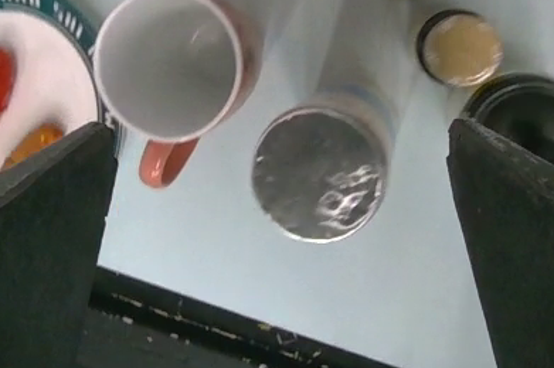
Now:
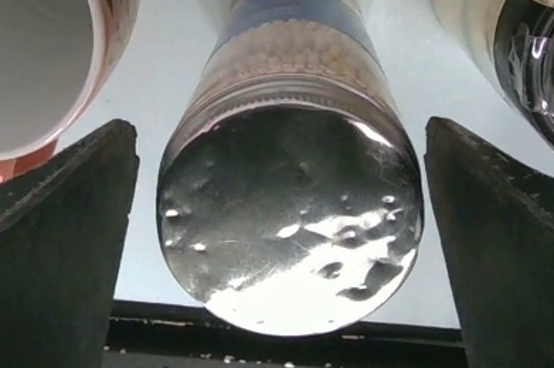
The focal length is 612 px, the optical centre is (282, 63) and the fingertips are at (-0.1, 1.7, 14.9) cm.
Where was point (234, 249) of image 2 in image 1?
[287, 184]
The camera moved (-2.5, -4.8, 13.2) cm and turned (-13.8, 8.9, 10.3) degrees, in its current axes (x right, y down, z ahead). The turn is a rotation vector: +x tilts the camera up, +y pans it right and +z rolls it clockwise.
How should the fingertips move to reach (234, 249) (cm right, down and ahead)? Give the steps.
Same point in image 1: (287, 184)
Lens distortion: small
With the camera's turn undone = (287, 184) rotated by (13.8, -8.9, -10.3) degrees = (200, 42)
Disparity in y = 42 − 249 = -207 px
Pixels from centre = 42 − 63 = -21 px
Depth = (focal length × move down − pixels from centre × move ahead) / disparity = (612 × (-4.8) − (-21) × 13.2) / (-207) = (-2937.6 − (-277.2)) / (-207) = -2660.4 / (-207) = 12.9 cm
Right of the camera = (x − centre x) × depth / focal length = (234 − 282) × 12.9 / 612 = -1.0 cm
Down from the camera = (y − centre y) × depth / focal length = (249 − 63) × 12.9 / 612 = 3.9 cm
Offset = (right, down, depth) − fingertips = (-1.0, 3.9, 12.9) − (-0.1, 1.7, 14.9) = (-0.9, 2.2, -2.0) cm
Is that point where the fingertips would close? maybe
